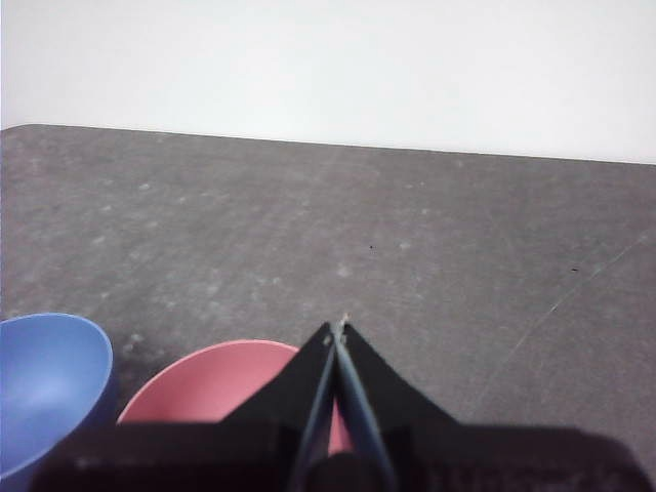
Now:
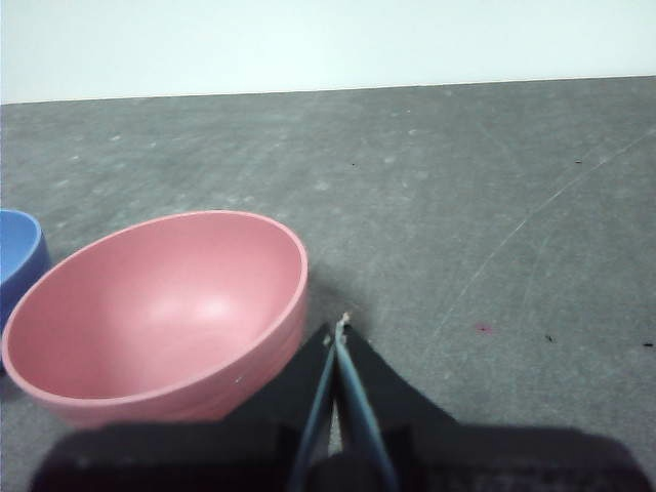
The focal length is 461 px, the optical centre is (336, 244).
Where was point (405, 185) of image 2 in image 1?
[419, 279]
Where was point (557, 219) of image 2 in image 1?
[552, 338]
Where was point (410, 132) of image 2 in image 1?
[424, 212]
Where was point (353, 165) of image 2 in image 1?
[371, 248]
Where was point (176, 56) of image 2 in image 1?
[202, 100]
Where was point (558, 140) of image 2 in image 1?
[557, 240]
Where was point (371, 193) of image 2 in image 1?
[389, 285]
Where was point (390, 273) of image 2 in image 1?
hidden
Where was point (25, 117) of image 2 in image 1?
[50, 145]
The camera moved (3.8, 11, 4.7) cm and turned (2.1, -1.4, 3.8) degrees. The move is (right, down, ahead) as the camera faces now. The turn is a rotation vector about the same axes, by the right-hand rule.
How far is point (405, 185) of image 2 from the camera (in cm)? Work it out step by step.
Match in image 1: (419, 279)
Lens distortion: small
Corrected for the turn = (419, 279) rotated by (-2.1, 1.4, -3.8) degrees = (434, 290)
Shift in y = 290 - 185 = 105 px
Pixels from centre = 290 - 244 = 46 px
Depth = (focal length * move down - pixels from centre * move ahead) / shift = (461 * 11 - 46 * 4.7) / 105 = (5071 - 216.2) / 105 = 4854.8 / 105 = 46.2 cm
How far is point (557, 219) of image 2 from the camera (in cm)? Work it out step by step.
Match in image 1: (552, 338)
Lens distortion: small
Corrected for the turn = (552, 338) rotated by (-2.1, 1.4, -3.8) degrees = (574, 342)
Shift in y = 342 - 219 = 123 px
Pixels from centre = 342 - 244 = 98 px
Depth = (focal length * move down - pixels from centre * move ahead) / shift = (461 * 11 - 98 * 4.7) / 123 = (5071 - 460.6) / 123 = 4610.4 / 123 = 37.5 cm
